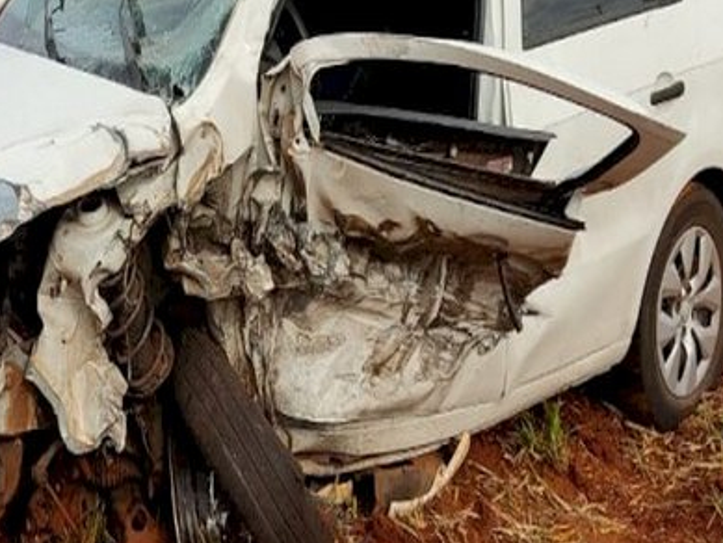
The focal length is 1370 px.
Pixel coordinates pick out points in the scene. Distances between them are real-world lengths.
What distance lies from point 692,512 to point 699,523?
0.17 ft

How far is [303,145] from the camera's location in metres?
3.10

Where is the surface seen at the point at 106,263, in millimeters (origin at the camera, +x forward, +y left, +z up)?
(2875, 539, 18)

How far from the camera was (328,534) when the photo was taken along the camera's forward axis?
3.41m

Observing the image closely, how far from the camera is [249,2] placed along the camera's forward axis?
3.26 m

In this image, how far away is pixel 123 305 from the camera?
300cm

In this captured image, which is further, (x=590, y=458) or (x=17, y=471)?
(x=590, y=458)

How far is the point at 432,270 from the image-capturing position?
11.2 ft

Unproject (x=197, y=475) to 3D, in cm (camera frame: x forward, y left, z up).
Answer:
(333, 40, -50)

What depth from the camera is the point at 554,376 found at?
3936 mm

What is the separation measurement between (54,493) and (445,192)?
1191 millimetres

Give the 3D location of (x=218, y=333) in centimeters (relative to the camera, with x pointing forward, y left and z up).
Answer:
(327, 34, -15)

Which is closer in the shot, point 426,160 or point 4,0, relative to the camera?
point 426,160

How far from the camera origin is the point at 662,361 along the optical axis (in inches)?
172

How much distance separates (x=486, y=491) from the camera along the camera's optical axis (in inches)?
157

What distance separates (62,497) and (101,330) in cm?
59

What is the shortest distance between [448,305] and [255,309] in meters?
0.50

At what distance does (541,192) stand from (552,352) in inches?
26.3

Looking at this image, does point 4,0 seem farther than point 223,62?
Yes

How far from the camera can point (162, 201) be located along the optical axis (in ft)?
9.68

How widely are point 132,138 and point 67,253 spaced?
11.2 inches
